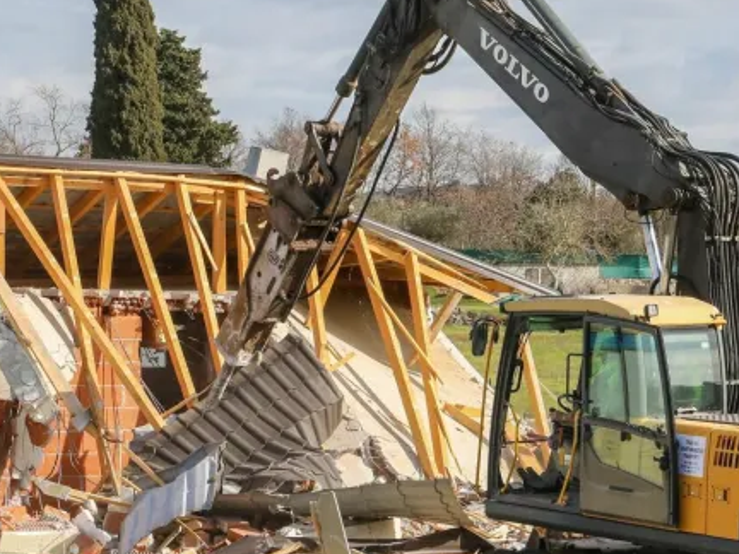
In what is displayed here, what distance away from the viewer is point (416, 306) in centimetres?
1976

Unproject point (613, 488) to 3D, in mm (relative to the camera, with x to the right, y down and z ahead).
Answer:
(1692, 1466, 11329)

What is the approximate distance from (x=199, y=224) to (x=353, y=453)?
426 centimetres

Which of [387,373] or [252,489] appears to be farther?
[387,373]

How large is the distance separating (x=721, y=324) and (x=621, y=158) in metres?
1.52

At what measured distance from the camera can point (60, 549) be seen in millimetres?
17333

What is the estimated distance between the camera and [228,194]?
20.6m

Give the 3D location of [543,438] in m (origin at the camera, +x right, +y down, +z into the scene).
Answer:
(1.31, 1.22, 12.34)

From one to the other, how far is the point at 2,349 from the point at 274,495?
345 cm

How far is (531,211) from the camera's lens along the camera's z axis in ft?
190

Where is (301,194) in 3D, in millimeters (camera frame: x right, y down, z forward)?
(-641, -788, 15678)

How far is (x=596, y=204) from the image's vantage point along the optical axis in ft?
200

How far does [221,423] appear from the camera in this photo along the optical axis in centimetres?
1840

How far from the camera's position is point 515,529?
17421 mm

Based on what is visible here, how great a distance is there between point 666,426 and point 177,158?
42.8 metres

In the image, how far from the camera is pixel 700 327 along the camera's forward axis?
11.2 m

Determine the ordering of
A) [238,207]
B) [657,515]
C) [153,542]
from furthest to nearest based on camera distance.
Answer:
[238,207] → [153,542] → [657,515]

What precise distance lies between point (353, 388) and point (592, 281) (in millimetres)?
31656

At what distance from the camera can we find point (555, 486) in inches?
476

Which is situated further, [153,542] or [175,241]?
[175,241]

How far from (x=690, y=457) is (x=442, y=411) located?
915 cm

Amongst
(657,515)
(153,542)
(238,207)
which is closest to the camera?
(657,515)

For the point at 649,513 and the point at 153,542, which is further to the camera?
the point at 153,542
